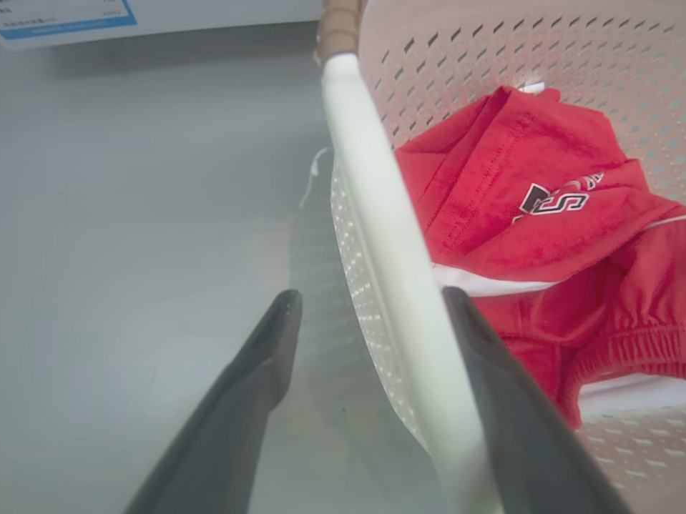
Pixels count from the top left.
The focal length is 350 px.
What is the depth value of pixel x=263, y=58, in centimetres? Around 25.4 cm
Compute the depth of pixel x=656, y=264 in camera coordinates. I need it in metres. Around 0.144 m
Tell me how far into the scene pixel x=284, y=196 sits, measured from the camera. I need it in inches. Around 9.3 in
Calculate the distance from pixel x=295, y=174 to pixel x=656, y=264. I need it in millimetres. Around 208 mm
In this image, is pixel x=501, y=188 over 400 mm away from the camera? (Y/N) N
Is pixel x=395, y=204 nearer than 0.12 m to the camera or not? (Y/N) Y
